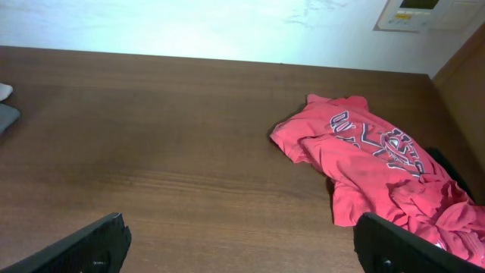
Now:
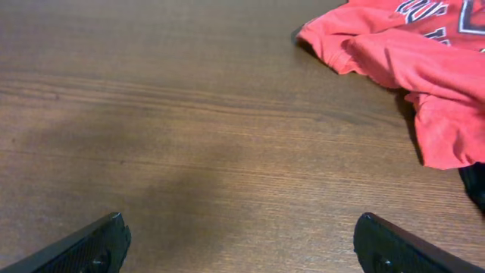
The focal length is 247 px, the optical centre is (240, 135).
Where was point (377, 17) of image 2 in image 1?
[317, 126]
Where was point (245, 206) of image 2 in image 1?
[237, 249]
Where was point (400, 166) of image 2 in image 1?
[321, 224]
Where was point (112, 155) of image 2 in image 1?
[166, 221]
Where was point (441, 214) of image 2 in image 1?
[338, 252]
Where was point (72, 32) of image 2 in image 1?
[131, 134]
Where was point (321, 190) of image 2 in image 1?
[276, 240]
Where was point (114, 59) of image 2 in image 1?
[160, 155]
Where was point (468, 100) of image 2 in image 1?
[358, 188]
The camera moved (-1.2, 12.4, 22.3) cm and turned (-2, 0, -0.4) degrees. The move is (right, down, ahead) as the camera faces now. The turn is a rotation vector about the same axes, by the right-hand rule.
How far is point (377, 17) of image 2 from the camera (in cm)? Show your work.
In image 1: (317, 126)
Lens distortion: small
With the camera's turn undone = (317, 126) rotated by (2, 0, 0.4) degrees = (317, 118)
Disparity in y = 118 − 17 = 101 px
Pixels from centre = 118 − 135 = -17 px
Depth = (focal length × move down − pixels from centre × move ahead) / disparity = (247 × 12.4 − (-17) × 22.3) / 101 = (3062.8 − (-379.1)) / 101 = 3441.9 / 101 = 34.1 cm
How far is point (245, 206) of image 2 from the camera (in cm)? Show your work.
In image 1: (237, 249)
Lens distortion: small
With the camera's turn undone = (237, 249) rotated by (2, 0, 0.4) degrees = (236, 239)
Disparity in y = 239 − 206 = 33 px
Pixels from centre = 239 − 135 = 104 px
Depth = (focal length × move down − pixels from centre × move ahead) / disparity = (247 × 12.4 − 104 × 22.3) / 33 = (3062.8 − 2319.2) / 33 = 743.6 / 33 = 22.5 cm
